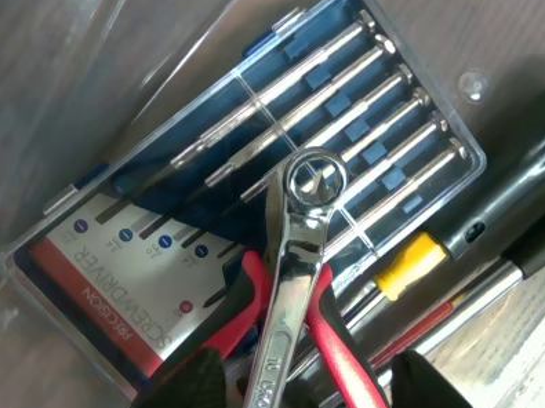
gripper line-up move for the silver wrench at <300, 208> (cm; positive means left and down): 0.2, -2.5
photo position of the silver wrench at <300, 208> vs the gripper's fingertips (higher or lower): higher
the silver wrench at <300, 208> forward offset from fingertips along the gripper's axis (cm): 2.9
